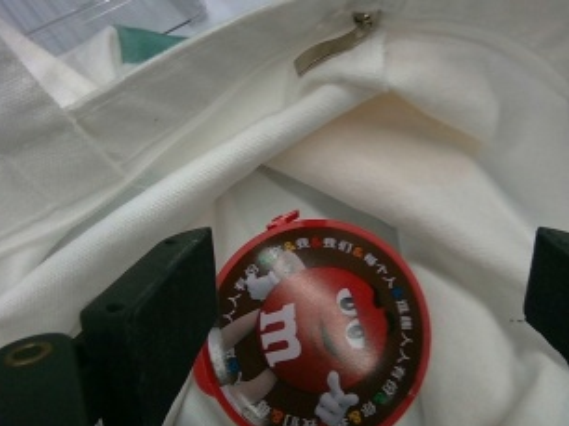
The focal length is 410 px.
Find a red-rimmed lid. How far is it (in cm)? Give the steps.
Pixel: (313, 361)
Edges: (219, 311), (424, 364)
Span in pixels = sqrt((424 - 219)^2 + (364 - 311)^2) = 212 px
Real span: about 5.8 cm
Distance = focal length * real span / span in pixels = 410 * 5.8 / 212 = 11.2 cm
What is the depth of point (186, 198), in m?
0.14
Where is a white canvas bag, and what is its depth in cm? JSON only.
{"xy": [501, 121], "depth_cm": 17.2}
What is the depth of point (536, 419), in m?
0.14
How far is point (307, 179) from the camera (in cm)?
18.3
